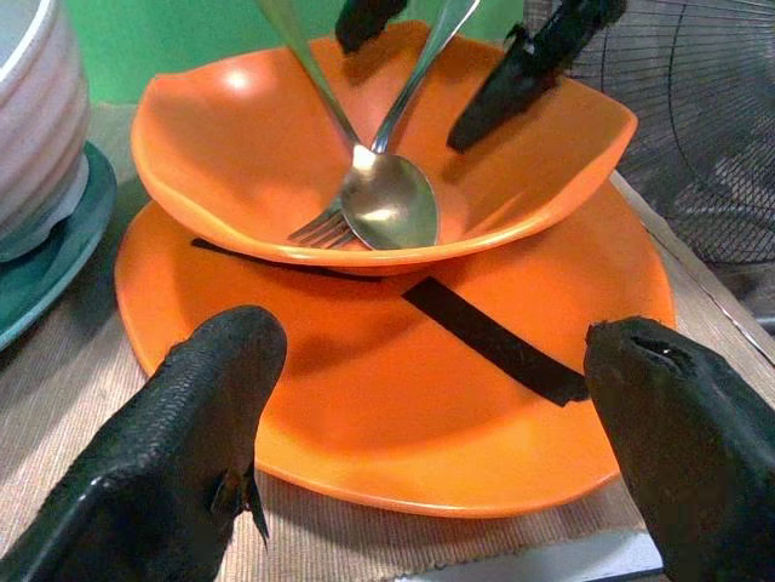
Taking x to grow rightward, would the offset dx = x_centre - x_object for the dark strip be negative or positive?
negative
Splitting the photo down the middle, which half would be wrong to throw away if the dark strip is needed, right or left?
right
